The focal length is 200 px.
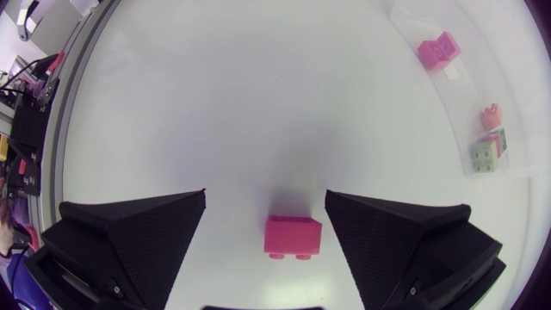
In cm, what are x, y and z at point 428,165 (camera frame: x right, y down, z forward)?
(14.7, 1.9, 13.4)

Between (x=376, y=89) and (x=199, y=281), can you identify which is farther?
(x=376, y=89)

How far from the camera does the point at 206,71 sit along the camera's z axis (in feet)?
0.53

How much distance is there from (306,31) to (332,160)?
13.1cm

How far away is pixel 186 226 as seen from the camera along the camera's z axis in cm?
8.0

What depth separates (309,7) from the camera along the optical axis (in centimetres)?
18.4

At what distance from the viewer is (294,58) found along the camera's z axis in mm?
163

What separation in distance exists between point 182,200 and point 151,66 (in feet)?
0.54

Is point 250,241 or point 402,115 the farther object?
point 402,115

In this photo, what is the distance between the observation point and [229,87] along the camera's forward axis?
0.515 ft

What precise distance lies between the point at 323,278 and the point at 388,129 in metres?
0.13

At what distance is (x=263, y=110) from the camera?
0.15 m

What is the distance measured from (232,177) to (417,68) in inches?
8.82

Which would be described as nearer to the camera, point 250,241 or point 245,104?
point 250,241

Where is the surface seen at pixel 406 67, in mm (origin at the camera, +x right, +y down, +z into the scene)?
(151, -84, 161)

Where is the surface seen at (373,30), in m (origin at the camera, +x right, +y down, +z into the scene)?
(0.122, -0.133, 0.174)

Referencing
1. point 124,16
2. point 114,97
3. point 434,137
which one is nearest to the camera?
point 434,137

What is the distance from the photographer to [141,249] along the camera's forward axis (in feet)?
0.15

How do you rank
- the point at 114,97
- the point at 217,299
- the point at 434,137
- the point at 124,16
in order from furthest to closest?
the point at 124,16 → the point at 114,97 → the point at 434,137 → the point at 217,299

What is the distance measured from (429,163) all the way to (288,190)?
13.5 cm

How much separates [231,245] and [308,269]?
59mm

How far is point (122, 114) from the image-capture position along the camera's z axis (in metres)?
0.16

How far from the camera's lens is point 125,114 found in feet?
0.51
